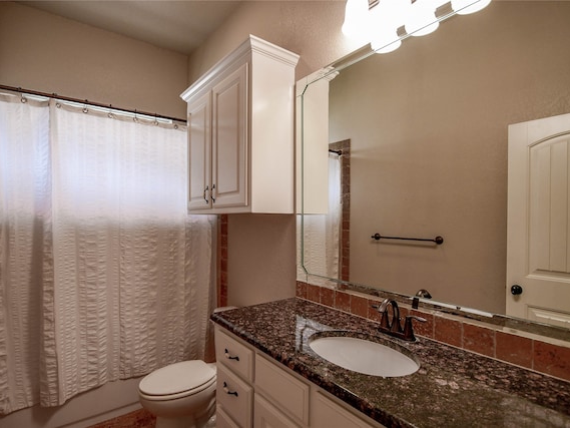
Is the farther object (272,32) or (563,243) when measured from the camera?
(272,32)

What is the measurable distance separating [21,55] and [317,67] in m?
2.02

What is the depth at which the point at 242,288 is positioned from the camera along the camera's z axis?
2.18 meters

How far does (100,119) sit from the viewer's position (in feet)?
6.62

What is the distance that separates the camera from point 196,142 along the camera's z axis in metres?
1.94

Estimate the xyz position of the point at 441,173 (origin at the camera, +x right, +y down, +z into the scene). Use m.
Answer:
(0.55, -0.14, 1.10)

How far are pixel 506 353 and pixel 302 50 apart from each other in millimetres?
1589

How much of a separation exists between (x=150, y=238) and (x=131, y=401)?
3.93 ft

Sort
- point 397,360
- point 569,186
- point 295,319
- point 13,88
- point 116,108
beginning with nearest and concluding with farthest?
point 569,186 < point 397,360 < point 295,319 < point 13,88 < point 116,108

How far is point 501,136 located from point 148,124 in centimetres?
215

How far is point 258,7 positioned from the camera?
1.95 meters

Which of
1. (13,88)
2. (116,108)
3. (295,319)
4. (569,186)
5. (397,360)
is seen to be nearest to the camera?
(569,186)

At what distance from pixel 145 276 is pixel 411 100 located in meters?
2.03

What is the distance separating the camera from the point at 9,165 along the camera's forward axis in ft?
5.66

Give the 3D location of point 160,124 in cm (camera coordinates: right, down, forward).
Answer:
(-95, -68, 226)

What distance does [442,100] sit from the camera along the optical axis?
1.10 meters

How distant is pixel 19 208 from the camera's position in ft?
5.75

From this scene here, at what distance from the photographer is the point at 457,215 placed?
1.05 meters

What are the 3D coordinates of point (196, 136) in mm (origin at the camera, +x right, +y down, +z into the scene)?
(-580, -505, 1946)

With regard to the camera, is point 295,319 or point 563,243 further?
point 295,319

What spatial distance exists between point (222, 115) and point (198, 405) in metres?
1.65

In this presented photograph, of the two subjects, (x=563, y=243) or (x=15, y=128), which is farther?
(x=15, y=128)

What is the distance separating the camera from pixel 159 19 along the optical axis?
2.19m
